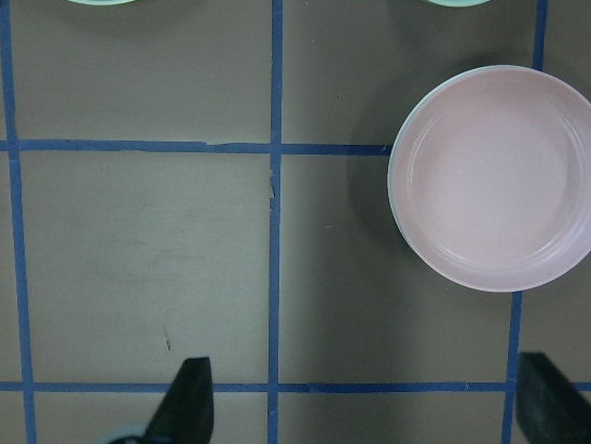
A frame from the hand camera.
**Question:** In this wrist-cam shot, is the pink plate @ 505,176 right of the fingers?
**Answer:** yes

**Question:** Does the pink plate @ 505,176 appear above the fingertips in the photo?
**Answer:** Yes.

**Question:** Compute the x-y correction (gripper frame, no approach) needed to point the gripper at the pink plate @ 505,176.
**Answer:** It's 0.158 m right and 0.031 m up in the gripper's frame.

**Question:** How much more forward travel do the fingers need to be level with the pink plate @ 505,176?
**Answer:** Something like 0.320 m.

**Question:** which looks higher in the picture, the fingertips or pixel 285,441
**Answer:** In the picture, the fingertips appear higher than pixel 285,441.

